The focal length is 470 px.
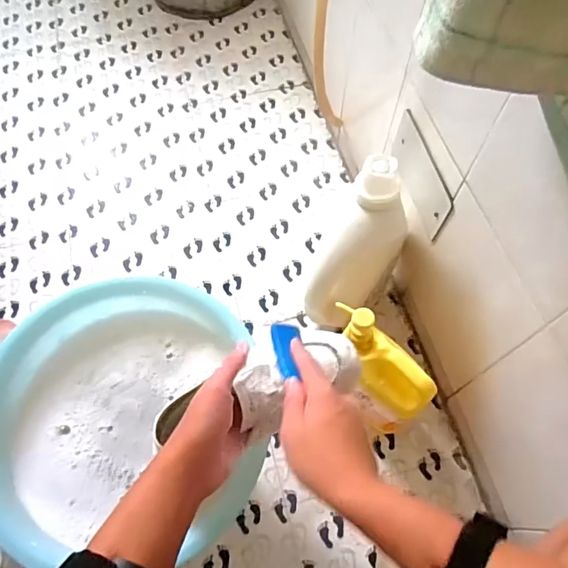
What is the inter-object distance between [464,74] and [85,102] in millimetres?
1042

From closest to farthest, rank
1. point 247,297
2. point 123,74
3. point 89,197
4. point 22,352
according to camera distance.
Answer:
point 22,352 → point 247,297 → point 89,197 → point 123,74

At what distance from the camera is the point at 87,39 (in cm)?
123.7

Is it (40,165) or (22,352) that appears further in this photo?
(40,165)

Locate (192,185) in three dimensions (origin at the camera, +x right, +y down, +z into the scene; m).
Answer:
(-0.200, -0.215, 1.023)

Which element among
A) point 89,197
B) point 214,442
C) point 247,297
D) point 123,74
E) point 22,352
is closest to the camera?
point 214,442

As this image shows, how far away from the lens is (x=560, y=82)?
32.2 cm

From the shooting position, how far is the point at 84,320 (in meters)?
0.618

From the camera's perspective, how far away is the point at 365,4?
33.18 inches

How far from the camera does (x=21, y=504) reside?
527mm

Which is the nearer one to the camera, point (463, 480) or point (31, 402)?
point (31, 402)

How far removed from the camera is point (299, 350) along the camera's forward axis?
482 mm

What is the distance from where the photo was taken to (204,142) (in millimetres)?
1080

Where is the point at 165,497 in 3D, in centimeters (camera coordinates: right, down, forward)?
(-8.9, 16.1, 35.1)

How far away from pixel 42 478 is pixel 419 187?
634 mm

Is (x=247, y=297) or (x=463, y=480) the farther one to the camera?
(x=247, y=297)

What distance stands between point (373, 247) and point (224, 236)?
390mm

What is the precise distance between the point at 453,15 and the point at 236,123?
84.6cm

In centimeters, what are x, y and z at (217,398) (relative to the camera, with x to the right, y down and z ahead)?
(-5.7, 9.9, 40.0)

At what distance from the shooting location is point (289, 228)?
97.1 cm

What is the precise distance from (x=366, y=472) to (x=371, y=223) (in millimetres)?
372

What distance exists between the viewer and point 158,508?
0.346m

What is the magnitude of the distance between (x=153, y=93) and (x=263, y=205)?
43.2 centimetres
